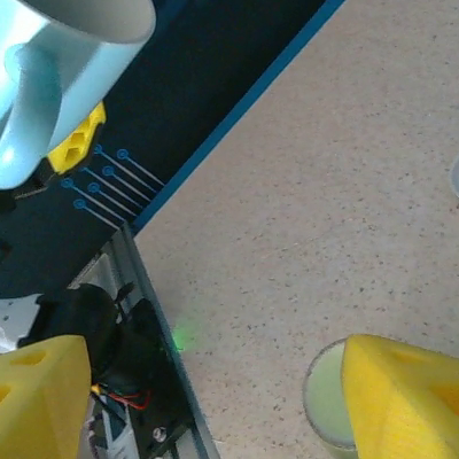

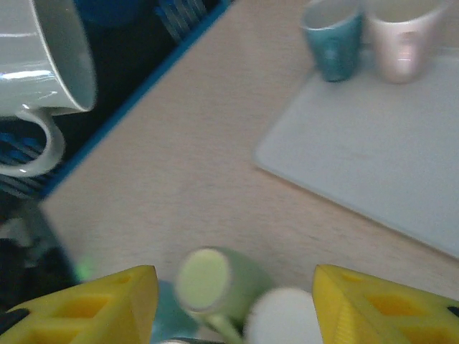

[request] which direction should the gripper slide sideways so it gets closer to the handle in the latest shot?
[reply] left
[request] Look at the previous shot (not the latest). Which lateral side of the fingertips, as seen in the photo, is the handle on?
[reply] left
